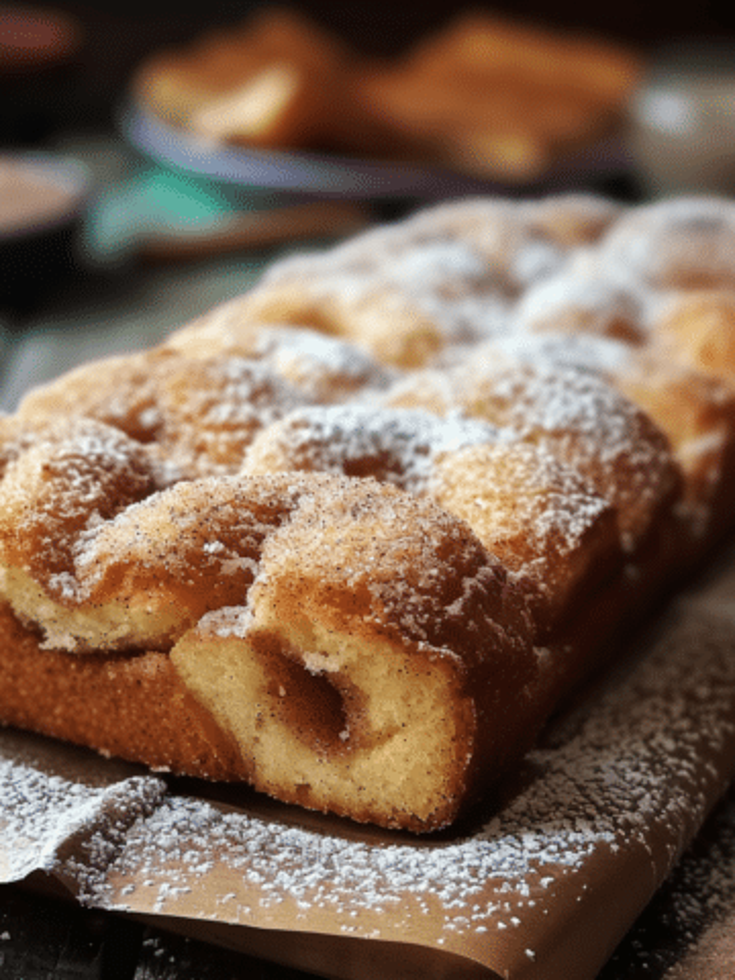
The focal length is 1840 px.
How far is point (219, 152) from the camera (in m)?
0.844
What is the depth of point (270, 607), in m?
0.468
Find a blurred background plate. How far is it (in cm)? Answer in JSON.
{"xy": [350, 170], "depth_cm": 82.6}
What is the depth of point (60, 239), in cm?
74.3
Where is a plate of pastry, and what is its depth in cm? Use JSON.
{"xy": [384, 107], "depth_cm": 88.6}
